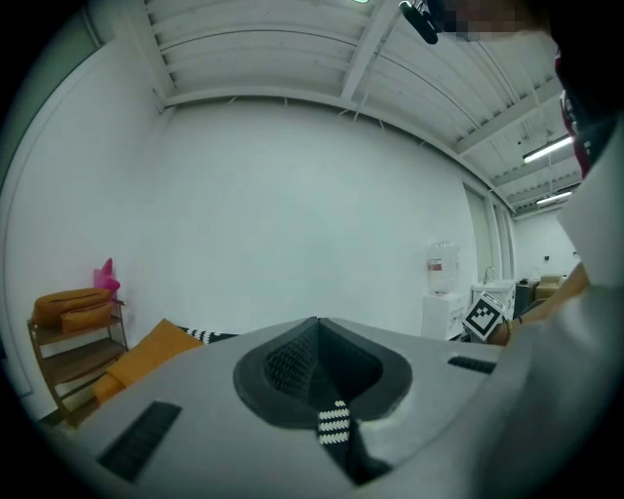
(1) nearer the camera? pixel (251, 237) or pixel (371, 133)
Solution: pixel (251, 237)
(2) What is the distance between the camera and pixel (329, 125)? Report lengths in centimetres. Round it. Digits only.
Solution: 117
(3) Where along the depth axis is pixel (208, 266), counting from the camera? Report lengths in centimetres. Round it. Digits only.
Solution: 83
